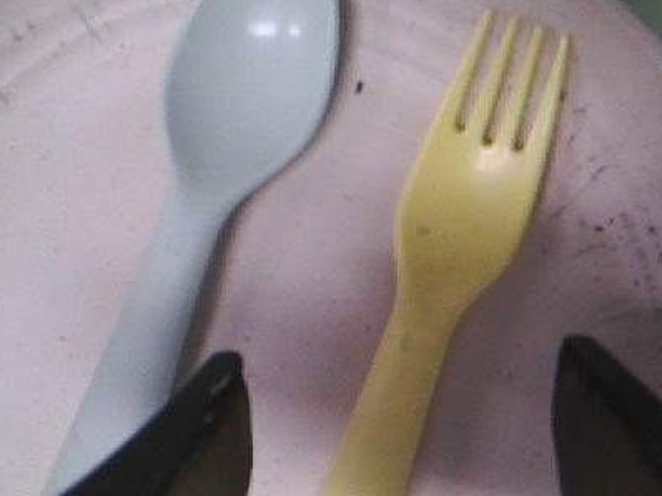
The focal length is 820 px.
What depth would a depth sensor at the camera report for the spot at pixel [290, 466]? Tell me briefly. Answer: About 0.172 m.
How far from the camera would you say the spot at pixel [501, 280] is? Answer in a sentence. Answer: The camera is 0.164 m from the spot at pixel [501, 280].
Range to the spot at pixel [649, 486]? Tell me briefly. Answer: Roughly 0.078 m.
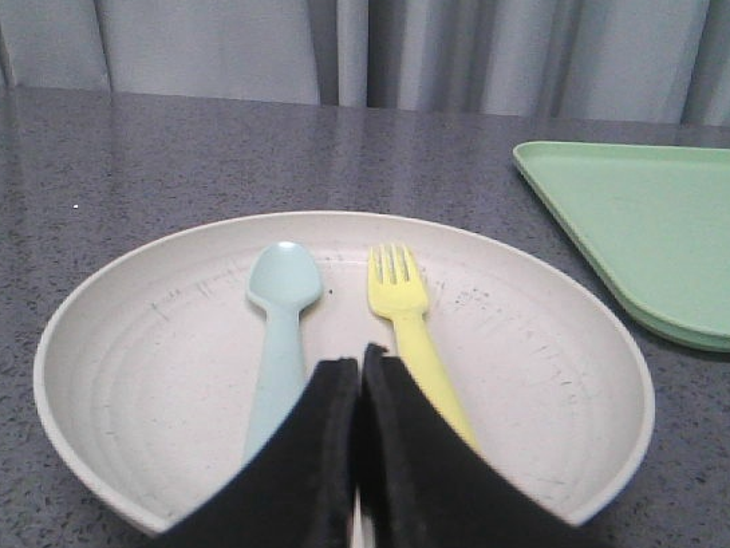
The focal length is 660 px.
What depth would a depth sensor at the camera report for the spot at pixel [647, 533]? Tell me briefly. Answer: About 0.196 m.
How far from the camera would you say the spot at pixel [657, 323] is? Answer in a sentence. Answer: The camera is 0.283 m from the spot at pixel [657, 323].
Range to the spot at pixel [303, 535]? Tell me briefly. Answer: Roughly 0.065 m.
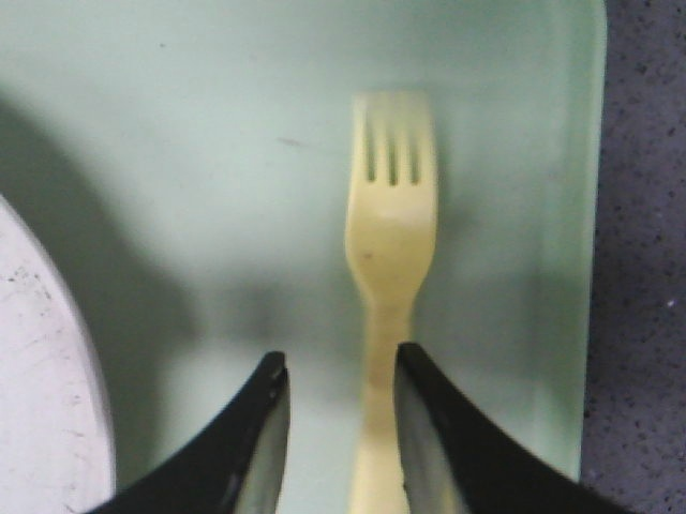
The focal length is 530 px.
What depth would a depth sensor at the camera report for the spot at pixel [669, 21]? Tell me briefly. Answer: About 0.157 m.
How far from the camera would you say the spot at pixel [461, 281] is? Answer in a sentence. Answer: The camera is 0.157 m from the spot at pixel [461, 281].
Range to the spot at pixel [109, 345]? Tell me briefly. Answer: Roughly 0.155 m.
